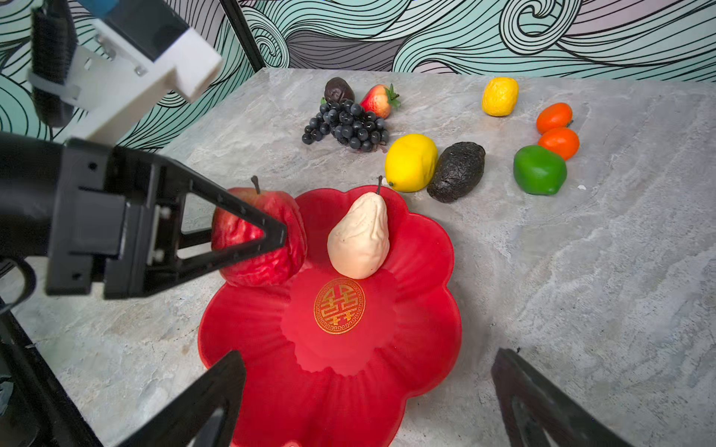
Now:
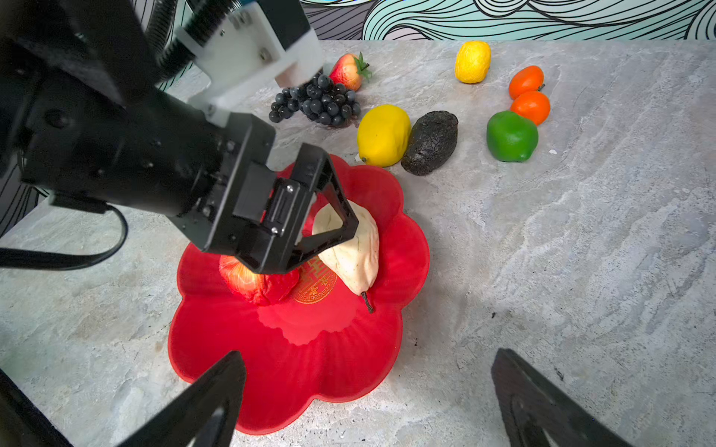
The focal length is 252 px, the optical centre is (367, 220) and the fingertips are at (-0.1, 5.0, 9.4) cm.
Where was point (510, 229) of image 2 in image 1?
[537, 262]
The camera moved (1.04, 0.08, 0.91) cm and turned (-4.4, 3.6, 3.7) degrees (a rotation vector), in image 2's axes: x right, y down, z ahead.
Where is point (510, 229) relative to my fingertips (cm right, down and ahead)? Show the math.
Match in image 1: (537, 262)
Lens distortion: small
Without the rotation = (537, 262) rotated by (4.4, -3.6, -3.7) degrees = (515, 231)
Shift in x = 515 - 510 = 5 px, too small to triangulate
Depth ≈ 27.1 cm
Right of the camera = (x - centre x) × depth / focal length = (510 - 367) × 27.1 / 252 = 15.4 cm
Down from the camera = (y - centre y) × depth / focal length = (229 - 220) × 27.1 / 252 = 1.0 cm
From the fingertips = (right, down, depth) - fingertips = (15.4, 1.0, 27.1) - (-0.1, 5.0, 9.4) = (15.5, -4.0, 17.7) cm
Would the fingertips close on that exact spot? no
